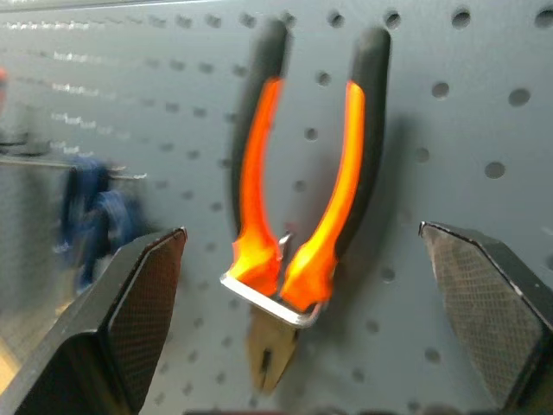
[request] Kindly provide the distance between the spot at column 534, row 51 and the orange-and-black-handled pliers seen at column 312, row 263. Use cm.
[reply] That's roughly 10.1 centimetres.
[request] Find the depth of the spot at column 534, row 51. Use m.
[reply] Close to 0.108 metres.
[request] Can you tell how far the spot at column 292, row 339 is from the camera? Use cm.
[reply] 14.6 centimetres, roughly.
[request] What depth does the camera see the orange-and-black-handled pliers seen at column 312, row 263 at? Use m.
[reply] Roughly 0.130 metres.
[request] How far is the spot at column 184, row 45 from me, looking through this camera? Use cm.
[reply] 19.3 centimetres, roughly.
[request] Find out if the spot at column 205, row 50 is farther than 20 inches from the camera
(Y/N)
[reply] N
